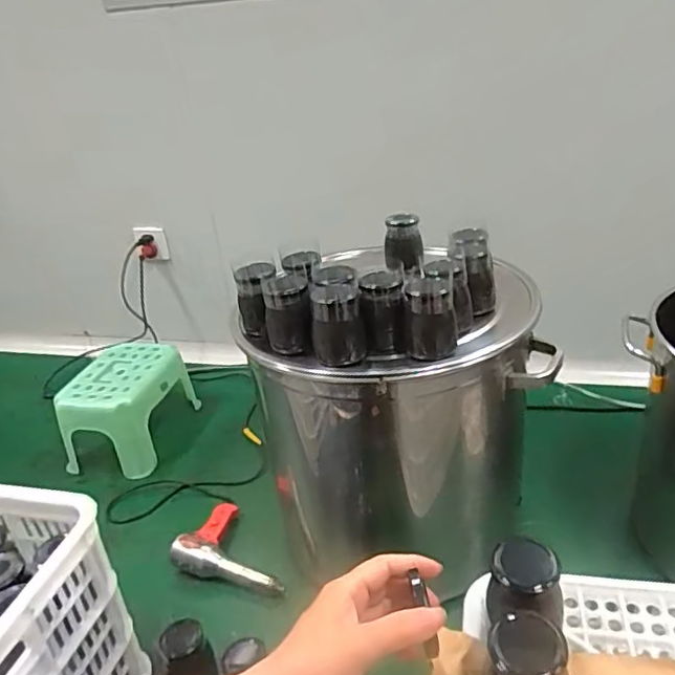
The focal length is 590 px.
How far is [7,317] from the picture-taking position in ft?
5.873

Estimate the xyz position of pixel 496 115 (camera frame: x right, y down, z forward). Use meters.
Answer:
(0.390, -0.544, 1.410)

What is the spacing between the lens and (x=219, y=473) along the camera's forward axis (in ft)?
4.220

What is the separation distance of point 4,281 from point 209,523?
1.081m

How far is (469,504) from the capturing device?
3.089 ft

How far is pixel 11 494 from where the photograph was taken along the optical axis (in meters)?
0.808

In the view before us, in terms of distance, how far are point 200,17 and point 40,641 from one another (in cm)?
119.5

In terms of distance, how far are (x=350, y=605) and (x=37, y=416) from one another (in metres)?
1.337

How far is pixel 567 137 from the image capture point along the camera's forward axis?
1.429 m

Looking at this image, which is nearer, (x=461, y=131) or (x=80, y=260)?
(x=461, y=131)

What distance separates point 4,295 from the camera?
1764 mm

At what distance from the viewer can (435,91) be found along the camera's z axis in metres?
1.363

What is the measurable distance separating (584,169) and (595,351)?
1.541 feet

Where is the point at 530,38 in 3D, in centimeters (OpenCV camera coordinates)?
(42.2, -65.3, 124.1)

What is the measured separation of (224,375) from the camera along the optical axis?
1610 millimetres

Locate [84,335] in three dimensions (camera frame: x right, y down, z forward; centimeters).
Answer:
(-72.4, -0.7, 176.7)

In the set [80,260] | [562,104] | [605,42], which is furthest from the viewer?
[80,260]

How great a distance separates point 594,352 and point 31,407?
1414 mm

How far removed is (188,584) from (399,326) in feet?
1.959

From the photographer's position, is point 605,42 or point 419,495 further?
point 605,42

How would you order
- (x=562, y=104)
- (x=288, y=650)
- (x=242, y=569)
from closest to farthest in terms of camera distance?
(x=288, y=650) → (x=242, y=569) → (x=562, y=104)

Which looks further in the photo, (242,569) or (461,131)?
(461,131)

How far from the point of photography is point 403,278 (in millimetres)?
756
